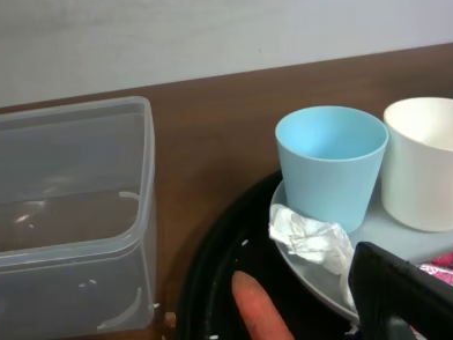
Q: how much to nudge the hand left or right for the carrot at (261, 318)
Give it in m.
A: 0.056 m to the right
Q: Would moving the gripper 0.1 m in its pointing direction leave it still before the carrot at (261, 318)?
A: No
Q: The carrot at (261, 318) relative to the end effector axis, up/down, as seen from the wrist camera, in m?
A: 0.133 m down
